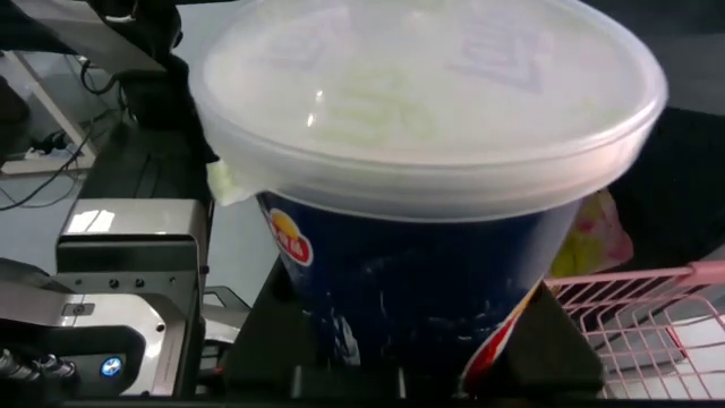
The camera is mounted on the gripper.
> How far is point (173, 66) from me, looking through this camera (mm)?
411 millimetres
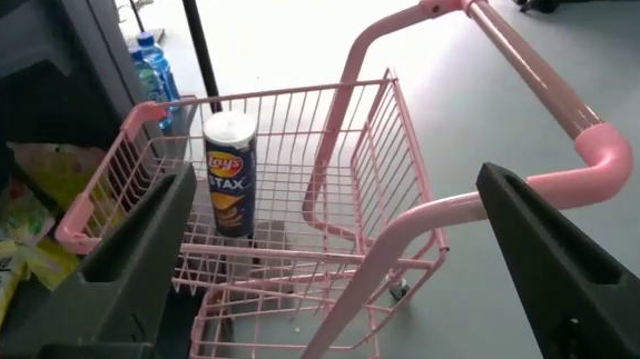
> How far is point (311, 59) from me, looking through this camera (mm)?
2336 millimetres
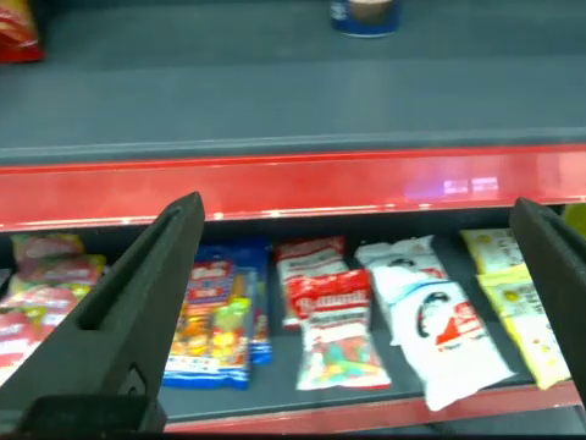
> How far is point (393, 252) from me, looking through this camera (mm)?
678 millimetres
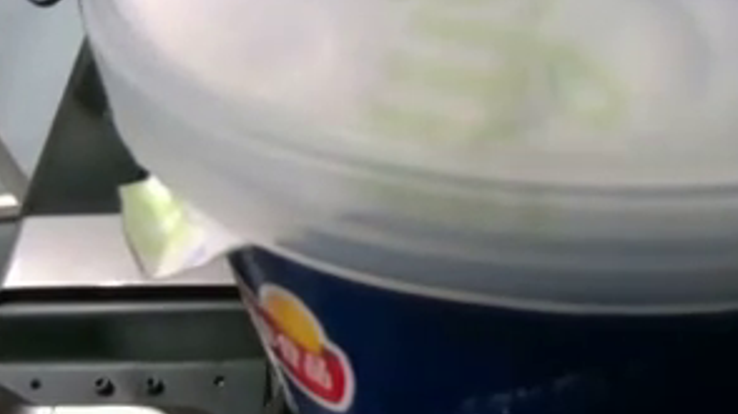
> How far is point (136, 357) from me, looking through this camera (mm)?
455 millimetres
